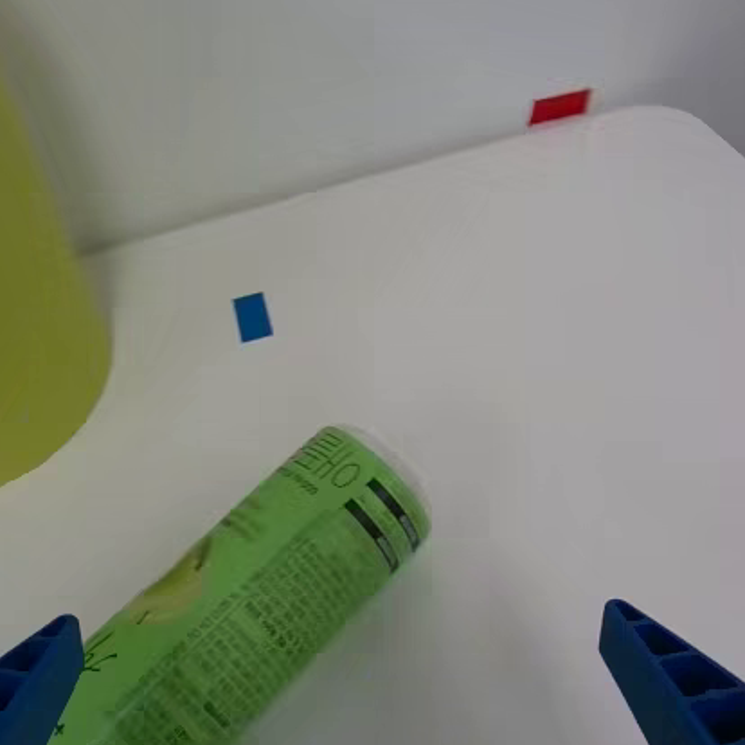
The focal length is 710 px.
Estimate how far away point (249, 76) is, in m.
0.417
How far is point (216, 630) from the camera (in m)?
0.241
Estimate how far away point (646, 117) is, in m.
0.491
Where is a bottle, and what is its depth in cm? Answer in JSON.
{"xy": [247, 630], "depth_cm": 24.4}
